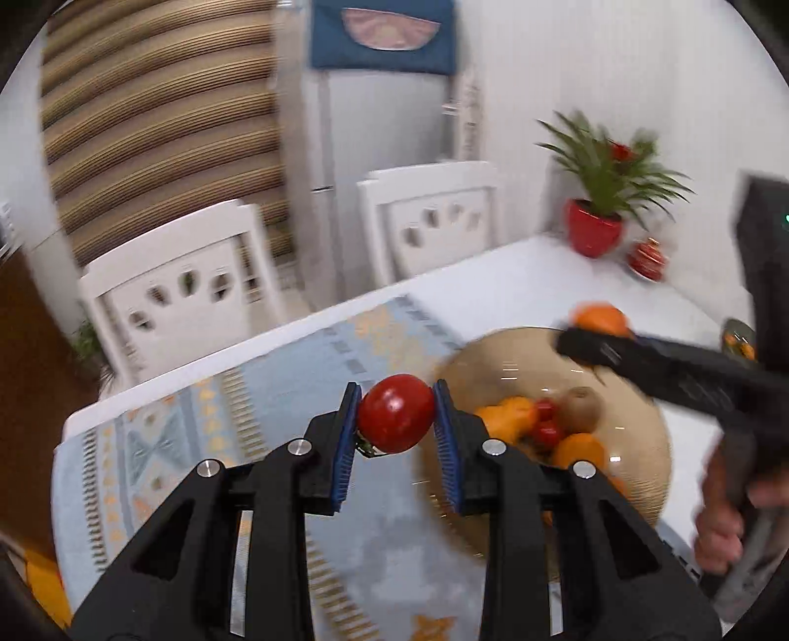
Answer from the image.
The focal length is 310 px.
Suppose the green plant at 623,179 got nudged directly away from the red tomato at 395,414. Would it move to the right or left in the image? Right
If we keep only the pixel columns to the left of the red tomato at 395,414's center, is the green plant's center kept? No
